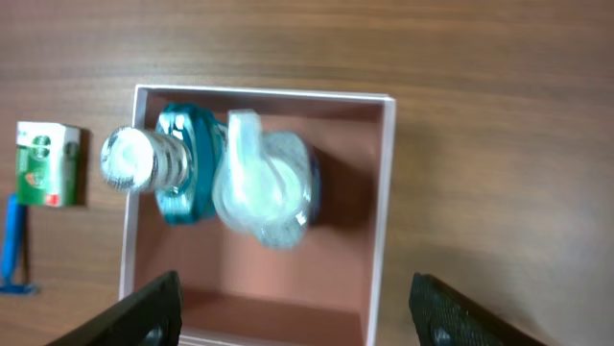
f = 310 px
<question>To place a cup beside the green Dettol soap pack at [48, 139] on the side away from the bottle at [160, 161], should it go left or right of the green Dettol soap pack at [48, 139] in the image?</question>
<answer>left</answer>
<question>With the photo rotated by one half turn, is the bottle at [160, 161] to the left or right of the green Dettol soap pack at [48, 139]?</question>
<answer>left</answer>
